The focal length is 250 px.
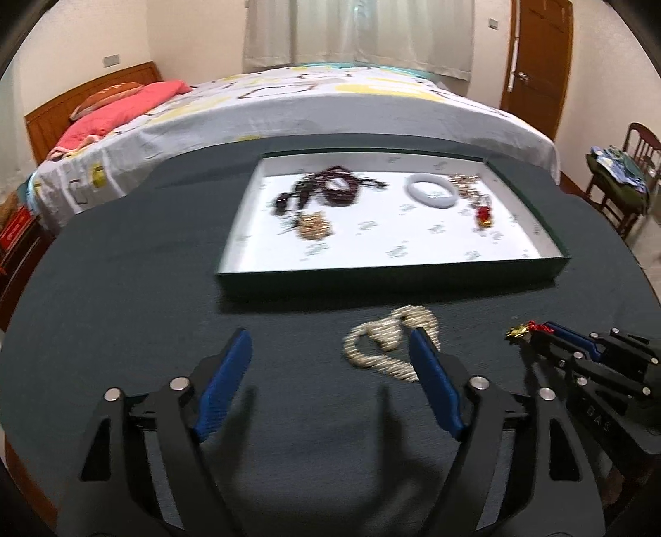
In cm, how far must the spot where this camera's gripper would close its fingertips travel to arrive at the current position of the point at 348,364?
4.2

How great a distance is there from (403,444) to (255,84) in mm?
1097

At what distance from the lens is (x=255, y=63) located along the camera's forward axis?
1.359 metres

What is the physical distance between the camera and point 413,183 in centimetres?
31.1

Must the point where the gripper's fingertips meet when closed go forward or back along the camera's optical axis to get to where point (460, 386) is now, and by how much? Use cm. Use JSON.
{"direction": "back", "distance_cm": 5.9}

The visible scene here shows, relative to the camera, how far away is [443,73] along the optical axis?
1.347 metres

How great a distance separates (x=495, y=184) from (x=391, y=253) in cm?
22.4

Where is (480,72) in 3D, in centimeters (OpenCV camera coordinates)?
(120.3, -156.4, 131.9)

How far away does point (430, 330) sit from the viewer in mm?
167

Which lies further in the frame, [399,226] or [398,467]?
[399,226]

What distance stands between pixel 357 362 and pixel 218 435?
0.338ft

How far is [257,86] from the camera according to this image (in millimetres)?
713

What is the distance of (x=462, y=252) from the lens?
0.225 m

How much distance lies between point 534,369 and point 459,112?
1.802 feet

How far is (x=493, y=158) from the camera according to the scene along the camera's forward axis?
1.461ft

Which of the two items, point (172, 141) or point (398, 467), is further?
point (172, 141)

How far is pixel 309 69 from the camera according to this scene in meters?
1.219

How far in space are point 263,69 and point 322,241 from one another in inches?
74.99

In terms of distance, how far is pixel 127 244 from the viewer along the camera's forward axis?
0.807ft

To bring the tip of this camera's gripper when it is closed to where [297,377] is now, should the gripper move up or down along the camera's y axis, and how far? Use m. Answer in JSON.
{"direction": "down", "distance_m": 0.037}

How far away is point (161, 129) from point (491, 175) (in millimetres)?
736

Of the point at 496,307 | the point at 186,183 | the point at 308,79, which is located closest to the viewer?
the point at 496,307

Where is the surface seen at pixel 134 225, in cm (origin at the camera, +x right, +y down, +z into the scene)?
(-27.2, -5.8, 27.3)

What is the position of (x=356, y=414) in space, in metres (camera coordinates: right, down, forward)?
(0.015, 0.089, 0.135)

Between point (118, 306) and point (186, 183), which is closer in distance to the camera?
point (118, 306)

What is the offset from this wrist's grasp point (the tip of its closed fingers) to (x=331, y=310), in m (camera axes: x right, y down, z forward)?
(0.000, -0.003, 0.056)

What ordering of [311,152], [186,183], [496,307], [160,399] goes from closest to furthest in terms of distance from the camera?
[160,399] → [496,307] → [311,152] → [186,183]
